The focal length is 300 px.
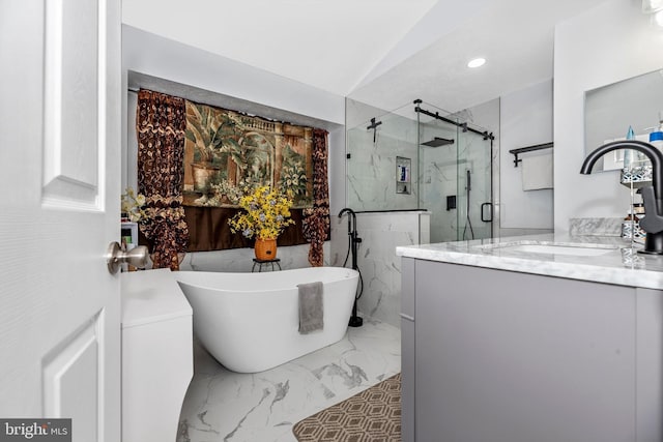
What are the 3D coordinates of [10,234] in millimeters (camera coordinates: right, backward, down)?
(-312, -290, 13)

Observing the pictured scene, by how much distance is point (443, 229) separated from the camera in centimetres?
314

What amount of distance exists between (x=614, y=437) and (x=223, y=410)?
1.69 m

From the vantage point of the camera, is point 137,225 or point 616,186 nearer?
point 616,186

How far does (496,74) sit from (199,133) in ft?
9.06

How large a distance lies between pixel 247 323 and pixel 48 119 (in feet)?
5.91

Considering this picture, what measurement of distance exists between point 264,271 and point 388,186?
5.29 ft

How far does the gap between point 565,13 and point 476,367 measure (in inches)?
91.6

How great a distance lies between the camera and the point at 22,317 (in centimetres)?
31

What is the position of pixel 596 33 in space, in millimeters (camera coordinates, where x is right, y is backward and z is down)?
(1647, -1859, -1167)

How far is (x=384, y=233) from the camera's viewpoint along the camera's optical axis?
121 inches

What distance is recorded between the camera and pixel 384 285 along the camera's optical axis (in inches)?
120

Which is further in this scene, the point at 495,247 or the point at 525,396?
the point at 495,247

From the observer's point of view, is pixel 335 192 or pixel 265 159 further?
pixel 335 192

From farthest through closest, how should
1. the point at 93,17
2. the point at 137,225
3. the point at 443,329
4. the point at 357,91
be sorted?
1. the point at 357,91
2. the point at 137,225
3. the point at 443,329
4. the point at 93,17

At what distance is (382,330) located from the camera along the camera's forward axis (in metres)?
2.83

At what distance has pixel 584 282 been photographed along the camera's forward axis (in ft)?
2.26

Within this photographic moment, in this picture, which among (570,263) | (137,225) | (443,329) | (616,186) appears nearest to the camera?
(570,263)

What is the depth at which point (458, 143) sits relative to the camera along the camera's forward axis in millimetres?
3283

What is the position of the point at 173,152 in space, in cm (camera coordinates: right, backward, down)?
(-133, -251, -57)

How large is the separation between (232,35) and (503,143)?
2.89 meters

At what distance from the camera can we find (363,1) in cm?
227

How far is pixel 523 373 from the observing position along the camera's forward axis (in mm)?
784
